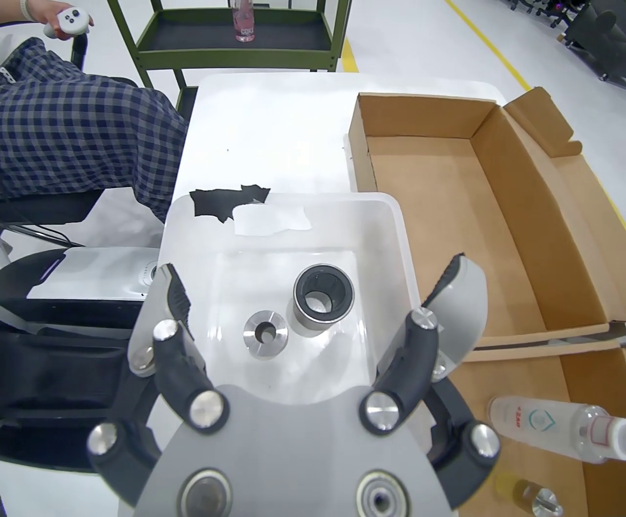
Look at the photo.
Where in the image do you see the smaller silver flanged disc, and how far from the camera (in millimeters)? (265, 334), 213 millimetres
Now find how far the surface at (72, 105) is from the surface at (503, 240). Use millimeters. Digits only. 661
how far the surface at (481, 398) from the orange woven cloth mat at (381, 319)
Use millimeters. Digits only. Not found.
